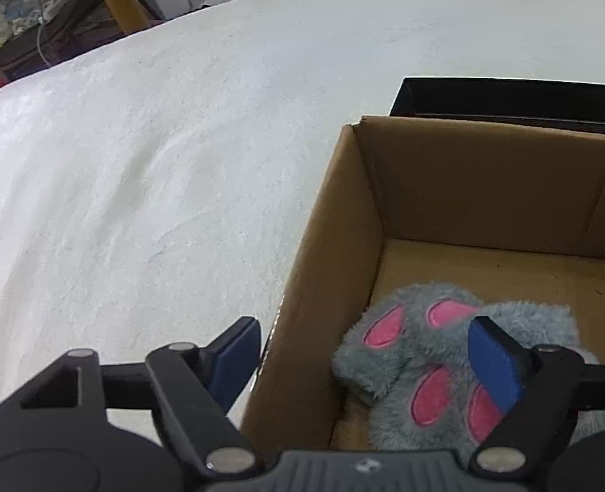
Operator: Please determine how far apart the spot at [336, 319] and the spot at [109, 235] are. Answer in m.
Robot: ~0.275m
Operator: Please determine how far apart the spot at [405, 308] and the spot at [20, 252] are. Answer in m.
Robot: ~0.436m
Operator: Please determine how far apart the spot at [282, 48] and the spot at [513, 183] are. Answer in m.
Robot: ~0.352m
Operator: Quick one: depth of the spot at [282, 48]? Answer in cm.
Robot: I'd say 46.8cm.
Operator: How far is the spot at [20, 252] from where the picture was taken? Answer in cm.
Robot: Close to 44.3cm.
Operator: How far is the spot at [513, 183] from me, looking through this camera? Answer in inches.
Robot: The camera is 7.7in from the spot at [513, 183].
